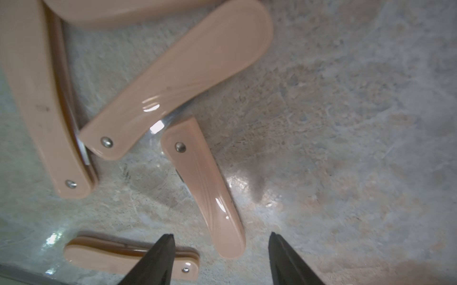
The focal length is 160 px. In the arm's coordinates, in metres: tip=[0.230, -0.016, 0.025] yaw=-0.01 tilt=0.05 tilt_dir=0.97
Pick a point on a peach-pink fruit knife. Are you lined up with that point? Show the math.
Peach-pink fruit knife: at (205, 187)
Going straight down, the gripper lands at: (222, 226)
Gap right in the image ≈ -0.010 m
Gap up in the image ≈ 0.027 m
Image right, in the arm's axes = (cos(yaw), sin(yaw)) = (cos(-0.01), sin(-0.01)) = (1.000, -0.010)
Image up, in the arm's axes = (-sin(yaw), cos(yaw)) = (0.010, 1.000)
Move = gap right · image right + gap up · image up = -0.010 · (1.000, -0.010) + 0.027 · (0.010, 1.000) = (-0.010, 0.027) m
Goal = tip + move = (0.230, -0.016) + (-0.010, 0.027) = (0.220, 0.011) m
Distance to move = √((-0.010)² + 0.027²) = 0.029 m
Lined up (within 0.02 m)? 0.029 ≥ 0.02, so no
